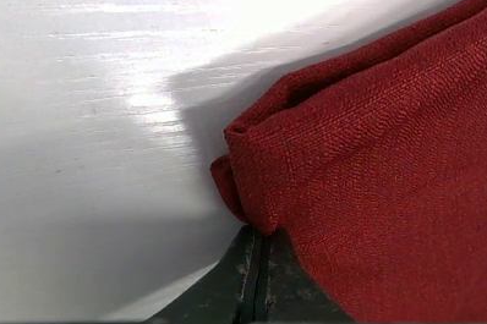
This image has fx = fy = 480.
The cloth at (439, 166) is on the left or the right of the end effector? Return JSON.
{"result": "right"}
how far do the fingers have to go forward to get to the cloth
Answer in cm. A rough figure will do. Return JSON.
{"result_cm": 3}
